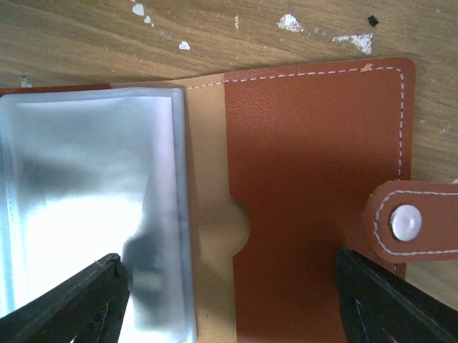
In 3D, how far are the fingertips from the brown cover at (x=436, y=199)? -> I'd put it at 6.6 cm.
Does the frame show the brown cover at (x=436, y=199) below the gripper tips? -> No.
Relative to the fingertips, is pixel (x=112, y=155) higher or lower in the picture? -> In the picture, pixel (x=112, y=155) appears higher than the fingertips.
